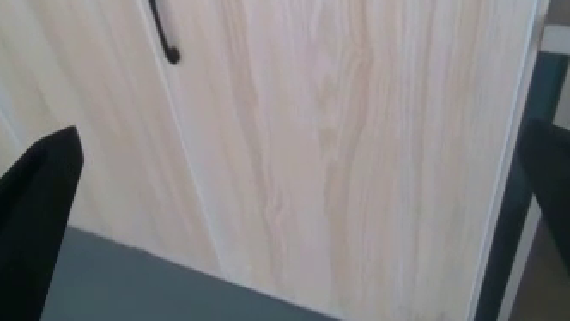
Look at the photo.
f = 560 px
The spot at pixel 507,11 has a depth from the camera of 50.5 cm.
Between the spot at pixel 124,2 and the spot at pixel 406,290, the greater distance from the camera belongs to the spot at pixel 406,290.
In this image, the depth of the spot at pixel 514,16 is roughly 50.6 cm.
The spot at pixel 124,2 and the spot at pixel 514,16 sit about 42.0 cm from each other.
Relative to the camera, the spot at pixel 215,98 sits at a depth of 70.7 cm.
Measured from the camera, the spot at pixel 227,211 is 87.1 cm away.
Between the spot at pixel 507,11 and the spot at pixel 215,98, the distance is 34.9 cm.
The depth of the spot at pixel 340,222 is 78.4 cm.
